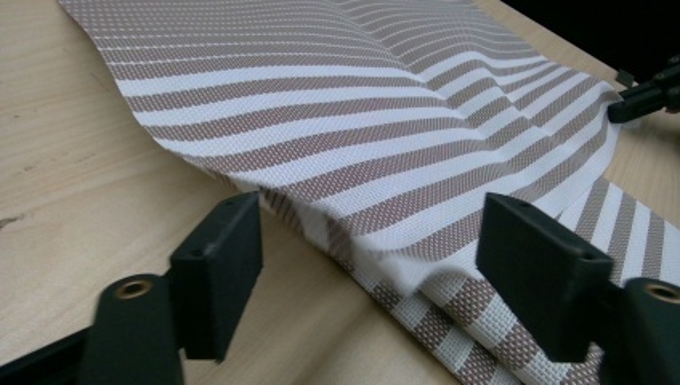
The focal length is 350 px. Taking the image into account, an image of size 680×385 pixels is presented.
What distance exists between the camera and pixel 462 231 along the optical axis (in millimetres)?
168

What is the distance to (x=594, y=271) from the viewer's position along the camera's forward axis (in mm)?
68

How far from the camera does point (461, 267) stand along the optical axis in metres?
0.14

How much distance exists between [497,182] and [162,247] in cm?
19.7

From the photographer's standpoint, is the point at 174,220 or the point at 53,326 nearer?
the point at 53,326

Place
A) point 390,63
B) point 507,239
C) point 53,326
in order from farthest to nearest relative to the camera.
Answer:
point 390,63, point 53,326, point 507,239

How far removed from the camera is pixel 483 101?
11.39 inches

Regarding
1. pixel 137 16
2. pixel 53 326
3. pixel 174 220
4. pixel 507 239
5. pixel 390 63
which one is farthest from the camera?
pixel 390 63

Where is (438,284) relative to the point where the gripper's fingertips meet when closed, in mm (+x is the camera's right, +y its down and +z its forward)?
(30, 30, 27)

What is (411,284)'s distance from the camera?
145mm

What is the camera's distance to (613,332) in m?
0.07

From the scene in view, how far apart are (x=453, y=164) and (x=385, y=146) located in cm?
4.7

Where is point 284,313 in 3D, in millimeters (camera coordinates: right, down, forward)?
(-23, 50, 144)

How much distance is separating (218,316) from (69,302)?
0.301ft

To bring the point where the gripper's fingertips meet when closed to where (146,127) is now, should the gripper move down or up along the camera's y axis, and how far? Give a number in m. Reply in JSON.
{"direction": "up", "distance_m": 0.039}

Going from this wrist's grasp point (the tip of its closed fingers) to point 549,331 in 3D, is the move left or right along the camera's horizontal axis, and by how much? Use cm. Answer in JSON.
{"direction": "right", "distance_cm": 3.5}

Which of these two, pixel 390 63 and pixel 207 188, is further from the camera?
pixel 390 63

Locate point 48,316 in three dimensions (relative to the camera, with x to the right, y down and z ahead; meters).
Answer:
(-0.101, 0.043, 0.120)

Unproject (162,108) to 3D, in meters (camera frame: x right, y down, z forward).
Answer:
(-0.091, -0.043, 0.177)

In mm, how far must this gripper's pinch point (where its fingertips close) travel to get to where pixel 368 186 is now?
59

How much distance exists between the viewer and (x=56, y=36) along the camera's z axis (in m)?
0.20

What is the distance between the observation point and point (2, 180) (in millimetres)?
144

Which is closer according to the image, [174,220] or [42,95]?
[174,220]

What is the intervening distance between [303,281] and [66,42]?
0.654ft

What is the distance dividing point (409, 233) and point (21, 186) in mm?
166

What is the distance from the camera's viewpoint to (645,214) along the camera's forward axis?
0.856 ft

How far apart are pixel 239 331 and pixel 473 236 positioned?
113 millimetres
